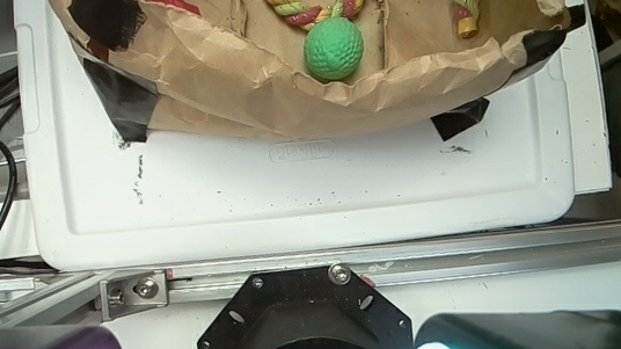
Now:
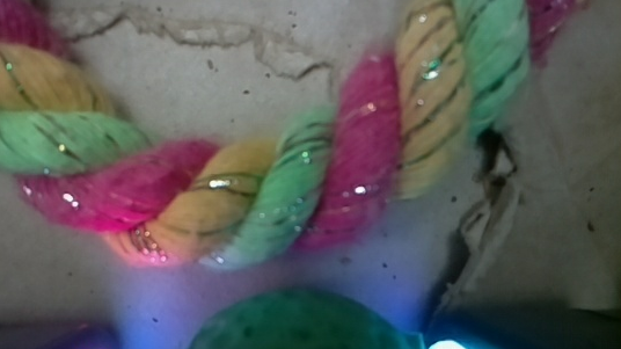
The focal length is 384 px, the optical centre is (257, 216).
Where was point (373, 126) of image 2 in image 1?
out of view
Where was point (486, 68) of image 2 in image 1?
out of view
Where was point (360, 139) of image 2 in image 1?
out of view
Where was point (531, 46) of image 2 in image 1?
out of view
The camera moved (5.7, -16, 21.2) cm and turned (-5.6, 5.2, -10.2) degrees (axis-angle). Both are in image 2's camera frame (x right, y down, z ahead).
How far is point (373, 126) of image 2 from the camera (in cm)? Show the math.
Same point in image 1: out of view, so can't triangulate
Estimated depth ~ 4.3 cm
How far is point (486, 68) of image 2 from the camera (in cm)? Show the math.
Same point in image 1: out of view, so can't triangulate
Estimated depth ~ 4.0 cm
